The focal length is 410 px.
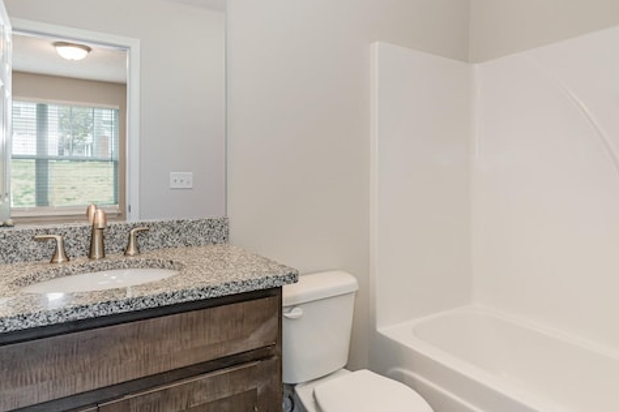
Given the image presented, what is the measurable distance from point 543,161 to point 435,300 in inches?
35.7

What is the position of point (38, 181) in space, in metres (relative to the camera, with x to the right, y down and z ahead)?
(-0.92, -0.08, 1.38)

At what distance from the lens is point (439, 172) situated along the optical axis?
223cm

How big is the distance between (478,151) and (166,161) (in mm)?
1723

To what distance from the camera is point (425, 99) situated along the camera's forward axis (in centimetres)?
214

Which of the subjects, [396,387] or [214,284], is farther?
[396,387]

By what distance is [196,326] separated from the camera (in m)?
1.04

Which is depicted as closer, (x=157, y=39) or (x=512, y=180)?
(x=157, y=39)

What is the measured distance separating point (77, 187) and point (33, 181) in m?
0.13

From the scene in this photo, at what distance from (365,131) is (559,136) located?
0.93 meters

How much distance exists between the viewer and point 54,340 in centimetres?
87

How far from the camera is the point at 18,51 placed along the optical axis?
132cm

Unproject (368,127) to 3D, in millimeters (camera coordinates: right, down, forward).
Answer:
(294, -394, 2005)

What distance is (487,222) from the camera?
2.32 meters

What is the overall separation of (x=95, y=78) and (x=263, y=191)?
2.47 ft

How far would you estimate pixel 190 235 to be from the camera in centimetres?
157

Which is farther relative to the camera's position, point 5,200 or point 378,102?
point 378,102

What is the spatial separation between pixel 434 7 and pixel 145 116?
1684 mm

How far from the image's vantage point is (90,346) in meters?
0.91

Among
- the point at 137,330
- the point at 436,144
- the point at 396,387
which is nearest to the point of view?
the point at 137,330

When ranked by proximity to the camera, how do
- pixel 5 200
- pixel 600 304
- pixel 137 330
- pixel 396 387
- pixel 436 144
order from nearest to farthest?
pixel 137 330, pixel 5 200, pixel 396 387, pixel 600 304, pixel 436 144

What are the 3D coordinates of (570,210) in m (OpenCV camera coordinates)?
(1.23, 0.02, 1.95)

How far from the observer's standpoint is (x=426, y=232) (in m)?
2.20
